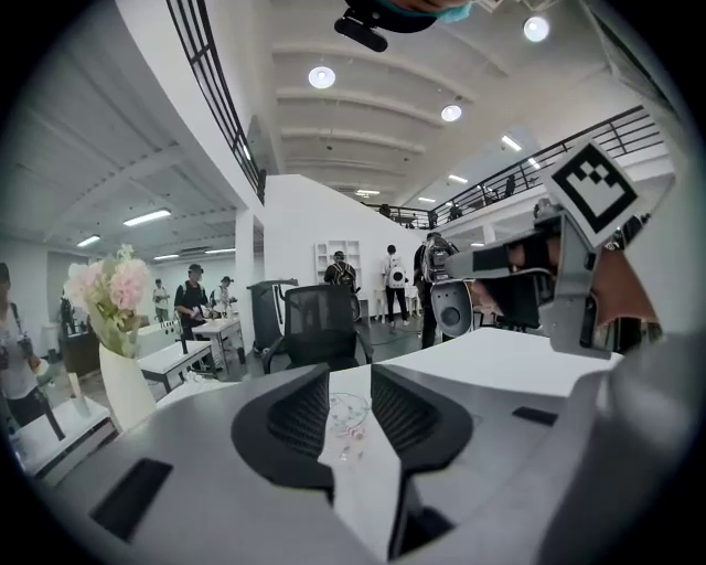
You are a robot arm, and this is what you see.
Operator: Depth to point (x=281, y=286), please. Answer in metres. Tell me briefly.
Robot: Approximately 2.40 metres.
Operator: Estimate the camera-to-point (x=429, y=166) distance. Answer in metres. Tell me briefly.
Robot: About 6.17 metres from the camera.
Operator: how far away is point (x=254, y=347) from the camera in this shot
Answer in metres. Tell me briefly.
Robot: I'd say 2.36 metres.
